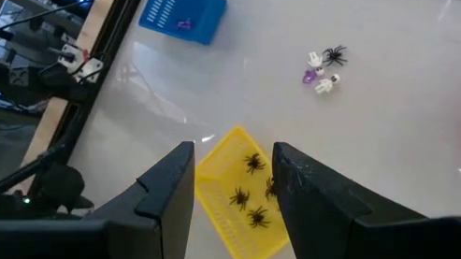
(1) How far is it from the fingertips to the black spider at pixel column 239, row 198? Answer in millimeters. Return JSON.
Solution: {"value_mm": 353}
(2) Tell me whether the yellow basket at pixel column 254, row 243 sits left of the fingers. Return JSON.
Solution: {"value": false}
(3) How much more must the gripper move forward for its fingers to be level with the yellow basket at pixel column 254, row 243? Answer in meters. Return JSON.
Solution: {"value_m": 0.226}
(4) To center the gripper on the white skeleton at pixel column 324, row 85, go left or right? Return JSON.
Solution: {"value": "right"}
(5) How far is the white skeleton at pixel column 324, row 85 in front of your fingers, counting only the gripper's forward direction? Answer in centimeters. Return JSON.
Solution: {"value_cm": 29.5}
